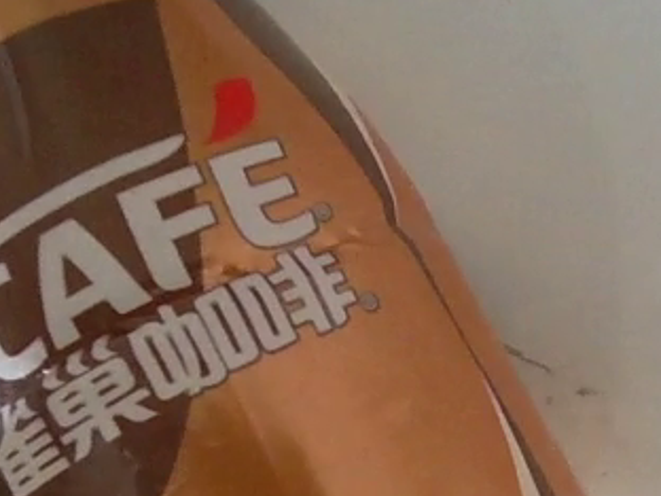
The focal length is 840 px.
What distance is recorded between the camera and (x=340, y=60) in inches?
4.62

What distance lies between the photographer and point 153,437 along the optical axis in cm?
6.8

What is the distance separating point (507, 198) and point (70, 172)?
0.060 m

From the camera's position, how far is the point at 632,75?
105mm

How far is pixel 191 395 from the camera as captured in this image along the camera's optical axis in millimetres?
68

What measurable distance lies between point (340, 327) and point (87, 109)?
0.095ft

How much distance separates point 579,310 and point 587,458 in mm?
21

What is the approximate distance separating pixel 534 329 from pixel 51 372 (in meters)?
0.066

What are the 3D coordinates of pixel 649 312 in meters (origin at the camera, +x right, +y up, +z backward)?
(0.042, -0.008, -0.107)

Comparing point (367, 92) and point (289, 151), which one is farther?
point (367, 92)

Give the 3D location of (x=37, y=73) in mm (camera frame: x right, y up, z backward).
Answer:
(-26, 15, -76)

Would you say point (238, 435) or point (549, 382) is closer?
point (238, 435)

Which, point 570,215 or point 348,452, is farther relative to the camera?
point 570,215

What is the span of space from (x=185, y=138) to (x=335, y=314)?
20mm

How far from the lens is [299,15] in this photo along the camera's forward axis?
0.119 meters

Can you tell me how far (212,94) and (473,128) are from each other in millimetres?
47

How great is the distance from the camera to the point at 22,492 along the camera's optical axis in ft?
0.231

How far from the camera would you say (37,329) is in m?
0.071

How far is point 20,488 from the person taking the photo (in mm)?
70

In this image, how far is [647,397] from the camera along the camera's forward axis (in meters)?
0.108

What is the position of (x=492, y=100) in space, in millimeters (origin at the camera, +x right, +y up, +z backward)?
(21, 19, -111)
